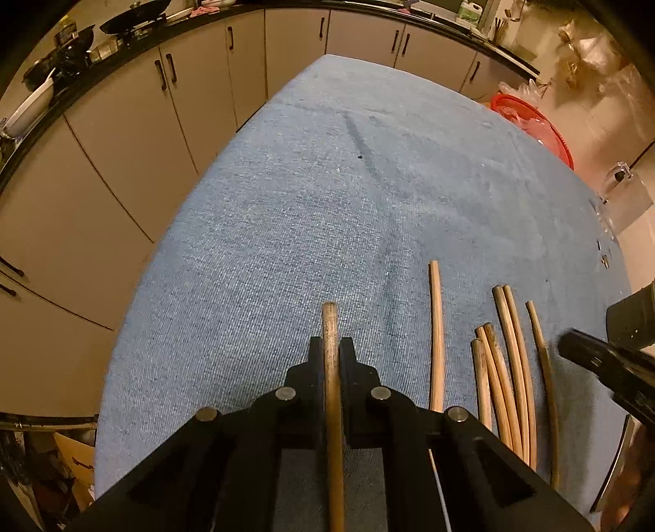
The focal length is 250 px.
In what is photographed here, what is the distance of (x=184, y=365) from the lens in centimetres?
11.1

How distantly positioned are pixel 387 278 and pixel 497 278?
0.302 feet

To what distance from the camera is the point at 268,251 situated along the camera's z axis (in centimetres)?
14.1

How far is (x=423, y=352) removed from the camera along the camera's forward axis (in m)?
0.13

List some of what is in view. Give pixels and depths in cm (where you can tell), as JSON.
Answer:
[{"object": "red mesh basket", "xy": [532, 119]}, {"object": "blue cloth", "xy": [328, 205], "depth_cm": 15.9}]

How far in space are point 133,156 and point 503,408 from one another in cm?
99.4

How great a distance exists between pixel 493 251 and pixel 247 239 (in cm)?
17.9

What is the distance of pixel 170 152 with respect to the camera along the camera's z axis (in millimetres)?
732

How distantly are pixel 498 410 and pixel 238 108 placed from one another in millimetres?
1479

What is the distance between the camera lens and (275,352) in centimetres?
12.1

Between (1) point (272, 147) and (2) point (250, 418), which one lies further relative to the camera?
(1) point (272, 147)

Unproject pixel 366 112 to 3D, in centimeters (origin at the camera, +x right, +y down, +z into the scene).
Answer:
(4.1, -17.2, 21.3)

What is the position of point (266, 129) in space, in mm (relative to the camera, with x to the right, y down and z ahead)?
(-52, -131, 186)

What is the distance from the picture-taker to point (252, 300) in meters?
0.13

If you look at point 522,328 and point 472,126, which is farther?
point 472,126

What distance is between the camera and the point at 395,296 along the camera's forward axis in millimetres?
140

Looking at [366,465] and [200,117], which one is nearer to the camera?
[366,465]

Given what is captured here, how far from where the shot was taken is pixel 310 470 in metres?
0.10
